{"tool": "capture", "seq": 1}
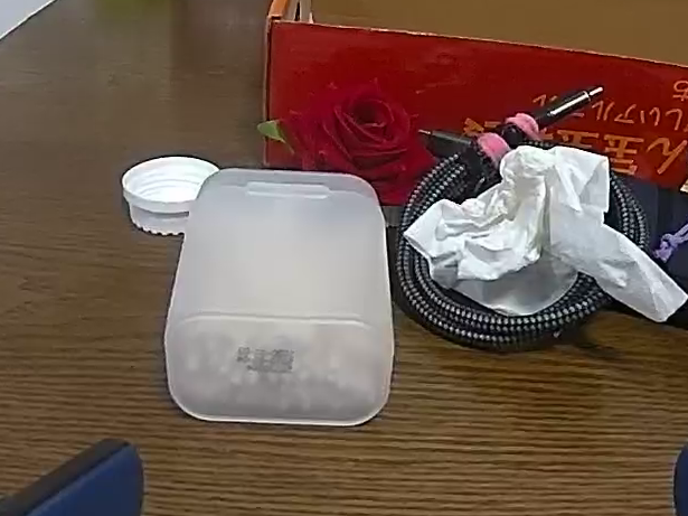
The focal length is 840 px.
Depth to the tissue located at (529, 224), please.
It's 28.1 centimetres away.
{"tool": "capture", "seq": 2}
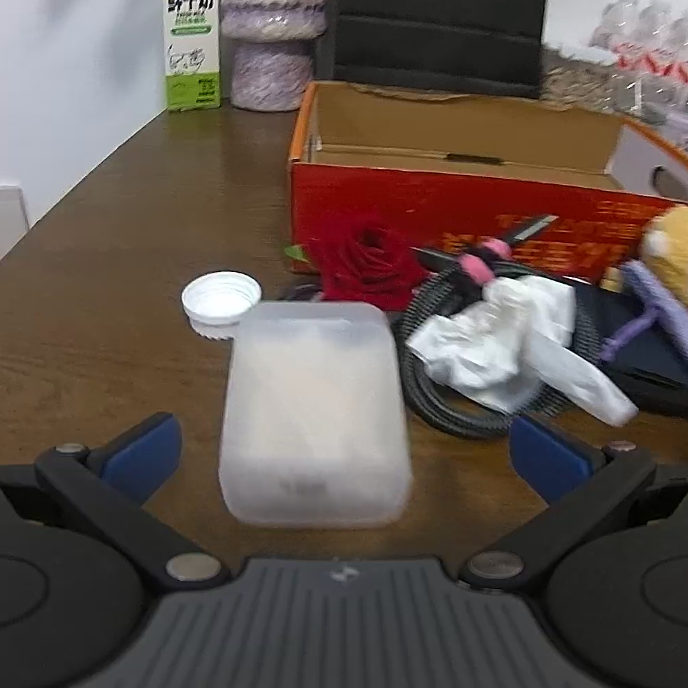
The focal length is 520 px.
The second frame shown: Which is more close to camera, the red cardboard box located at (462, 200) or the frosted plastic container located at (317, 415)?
Looks like the frosted plastic container.
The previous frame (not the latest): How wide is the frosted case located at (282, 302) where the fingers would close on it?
About 6.3 centimetres.
